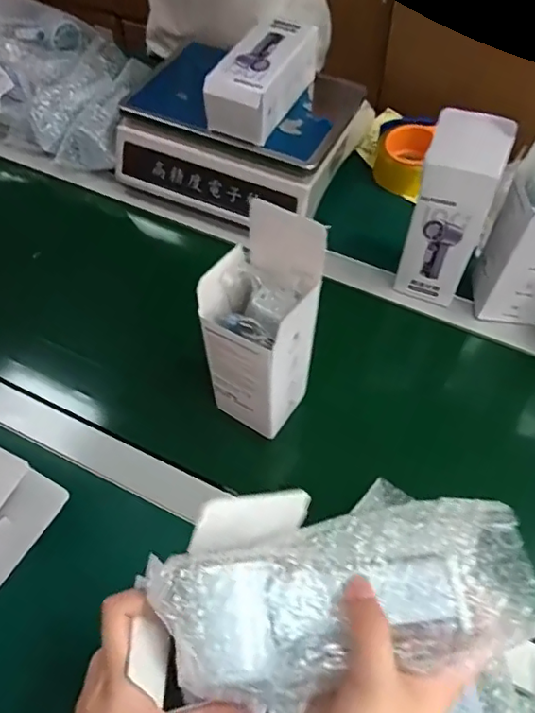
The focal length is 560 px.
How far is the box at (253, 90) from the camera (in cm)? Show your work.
Opposite edges: (304, 24), (219, 133)
True span ≈ 16.9 cm
Span in the image = √((304 - 219)² + (133 - 24)²) = 138 px
Distance = focal length · true span / span in the image = 560 · 16.9 / 138 = 68.6 cm
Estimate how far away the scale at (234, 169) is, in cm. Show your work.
Opposite edges: (120, 104), (346, 160)
True span ≈ 31.3 cm
Span in the image = √((346 - 120)² + (160 - 104)²) = 233 px
Distance = focal length · true span / span in the image = 560 · 31.3 / 233 = 75.2 cm
